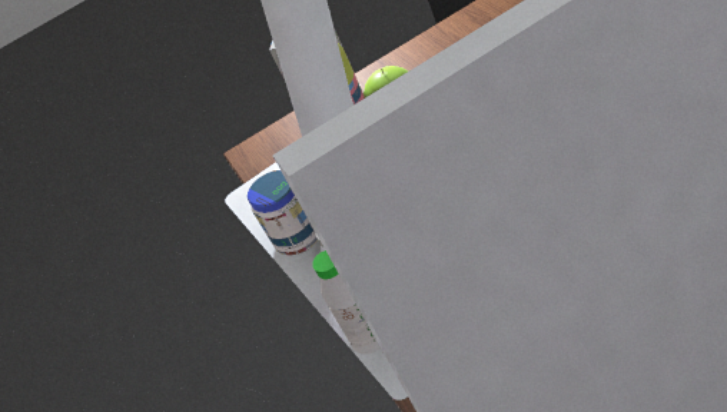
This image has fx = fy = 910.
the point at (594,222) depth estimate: 51.2cm
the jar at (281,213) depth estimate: 114.3cm
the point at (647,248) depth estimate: 54.7cm
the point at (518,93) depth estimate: 43.5cm
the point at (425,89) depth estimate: 41.0cm
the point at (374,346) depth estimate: 103.6cm
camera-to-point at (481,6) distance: 145.9cm
